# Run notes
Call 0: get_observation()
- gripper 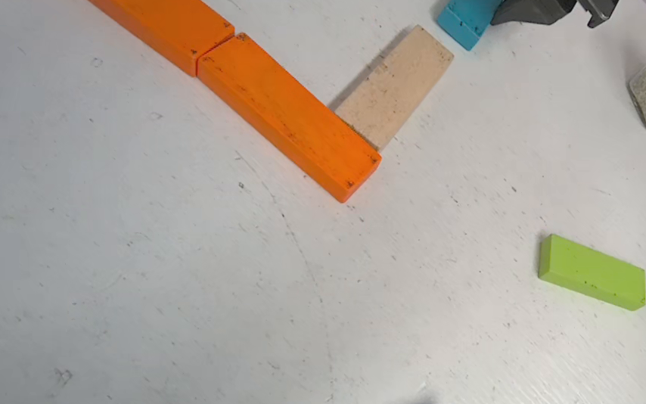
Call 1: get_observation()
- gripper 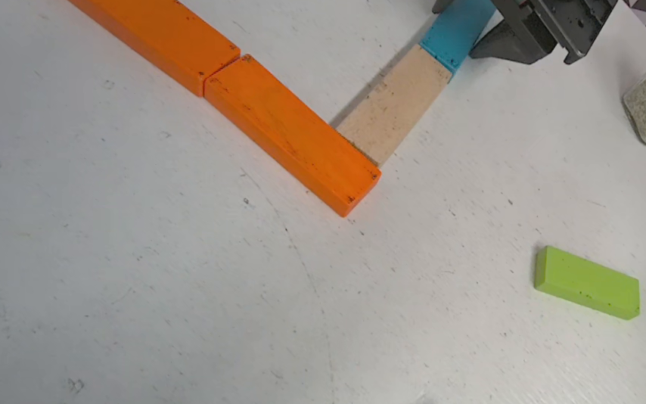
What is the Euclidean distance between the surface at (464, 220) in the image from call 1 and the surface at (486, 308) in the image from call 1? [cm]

That's roughly 5.1 cm.

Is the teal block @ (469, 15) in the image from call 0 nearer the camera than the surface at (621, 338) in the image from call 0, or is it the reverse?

I'd say the surface at (621, 338) in the image from call 0.

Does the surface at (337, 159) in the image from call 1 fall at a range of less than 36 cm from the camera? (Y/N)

Y

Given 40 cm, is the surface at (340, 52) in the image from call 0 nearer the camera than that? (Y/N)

Y

